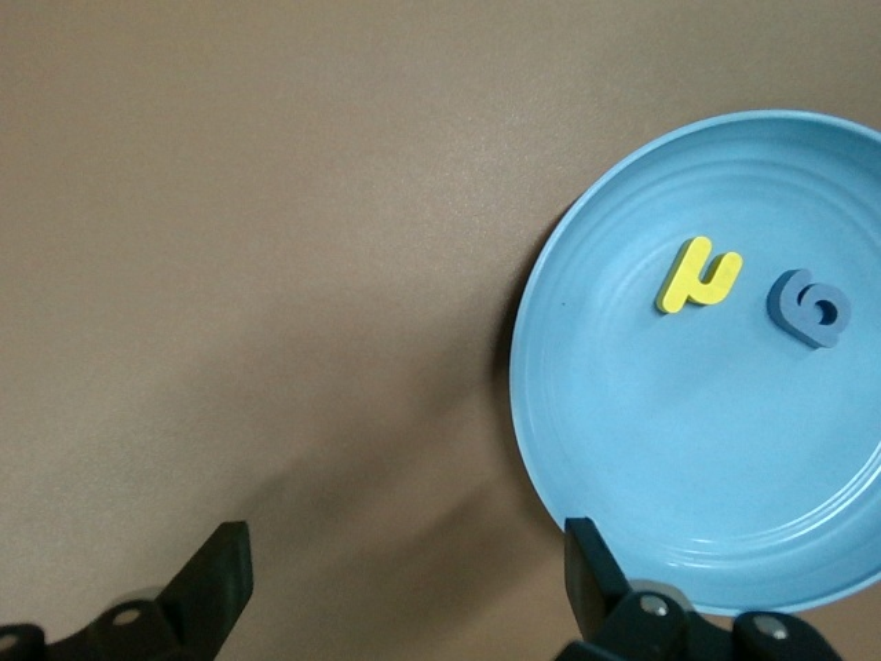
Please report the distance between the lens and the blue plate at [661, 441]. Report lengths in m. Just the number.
0.224
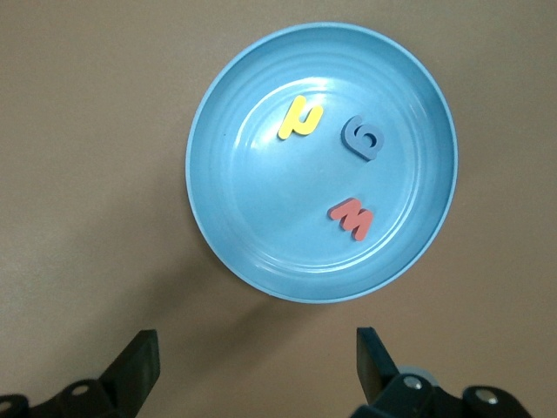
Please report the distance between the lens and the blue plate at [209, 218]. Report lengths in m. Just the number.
0.237
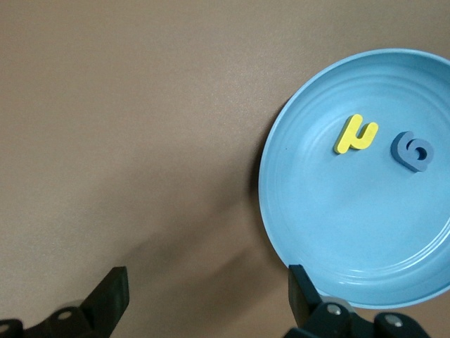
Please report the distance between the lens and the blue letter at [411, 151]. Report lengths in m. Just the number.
0.215
